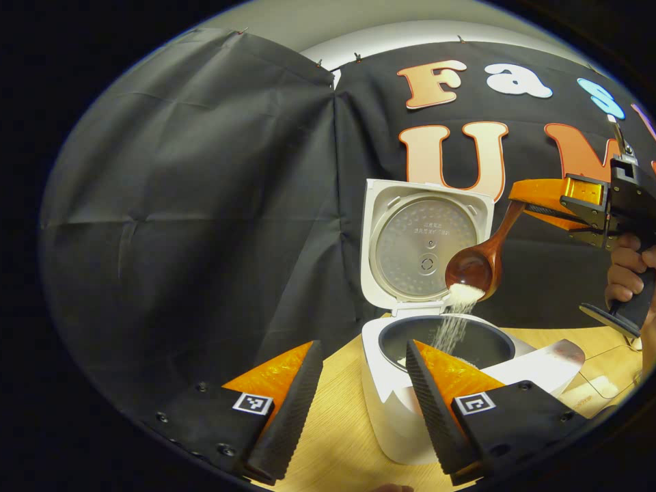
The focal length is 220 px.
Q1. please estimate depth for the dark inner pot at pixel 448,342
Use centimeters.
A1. Close to 32.8 cm.

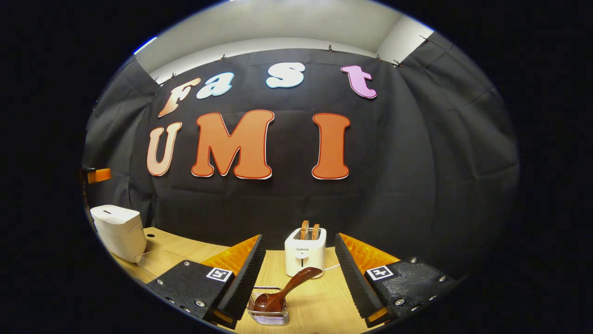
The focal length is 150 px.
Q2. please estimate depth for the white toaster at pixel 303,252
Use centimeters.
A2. Close to 36.9 cm.

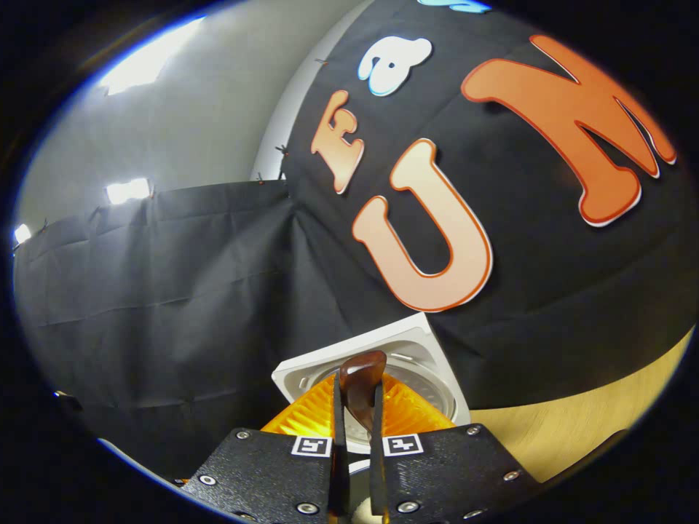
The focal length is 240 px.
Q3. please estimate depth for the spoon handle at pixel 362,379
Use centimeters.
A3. Close to 11.1 cm.

